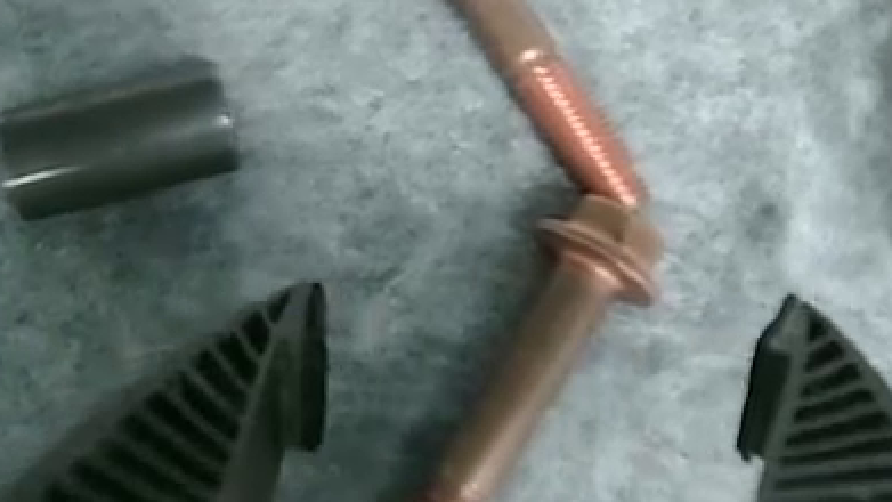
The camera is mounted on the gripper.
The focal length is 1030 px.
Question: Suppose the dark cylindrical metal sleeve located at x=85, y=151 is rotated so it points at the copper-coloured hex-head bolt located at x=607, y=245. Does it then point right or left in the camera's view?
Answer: right

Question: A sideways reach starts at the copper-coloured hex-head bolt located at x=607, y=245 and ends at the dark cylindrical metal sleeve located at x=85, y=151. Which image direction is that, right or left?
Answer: left

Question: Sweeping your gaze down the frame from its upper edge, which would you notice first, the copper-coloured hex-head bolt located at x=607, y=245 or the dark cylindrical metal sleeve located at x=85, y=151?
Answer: the dark cylindrical metal sleeve

